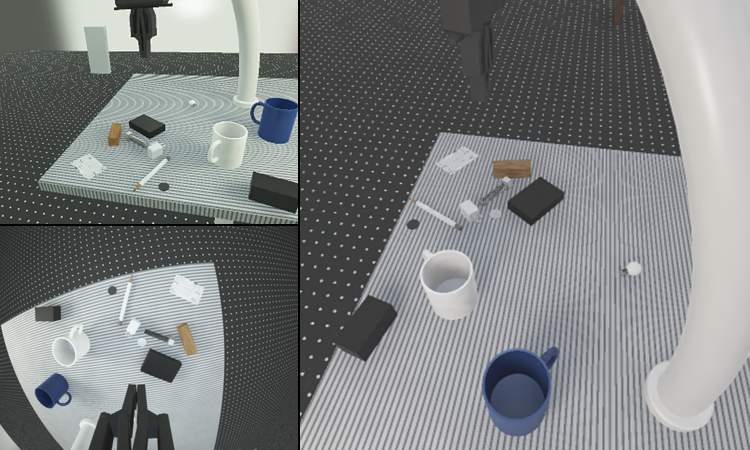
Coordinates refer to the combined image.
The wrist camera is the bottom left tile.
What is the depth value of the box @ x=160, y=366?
0.380 m

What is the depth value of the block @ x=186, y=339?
0.358 m

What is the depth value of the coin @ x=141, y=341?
0.388 m

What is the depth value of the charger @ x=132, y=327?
0.352 m

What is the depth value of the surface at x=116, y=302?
0.365 m

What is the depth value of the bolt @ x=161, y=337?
0.368 m

